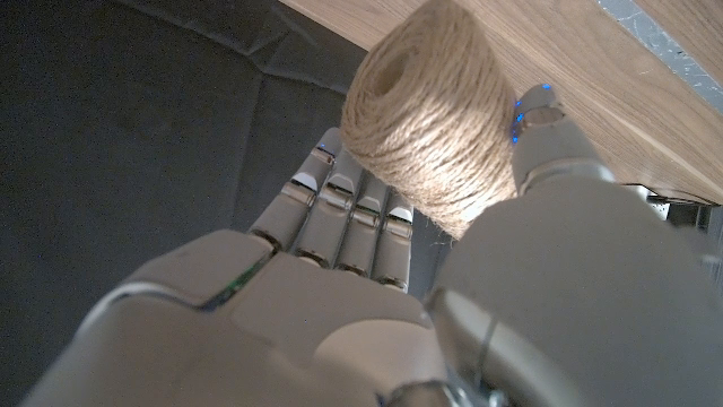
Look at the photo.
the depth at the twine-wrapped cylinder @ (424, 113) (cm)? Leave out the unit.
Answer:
8.9
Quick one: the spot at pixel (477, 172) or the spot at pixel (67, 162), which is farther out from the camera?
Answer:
spot at pixel (67, 162)
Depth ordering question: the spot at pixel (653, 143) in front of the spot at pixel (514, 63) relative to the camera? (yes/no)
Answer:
No.
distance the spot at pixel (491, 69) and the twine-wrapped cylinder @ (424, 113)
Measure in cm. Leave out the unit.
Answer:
2.9
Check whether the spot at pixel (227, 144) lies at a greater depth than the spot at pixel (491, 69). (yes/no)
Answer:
Yes.
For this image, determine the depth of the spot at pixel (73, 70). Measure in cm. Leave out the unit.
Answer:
35.1
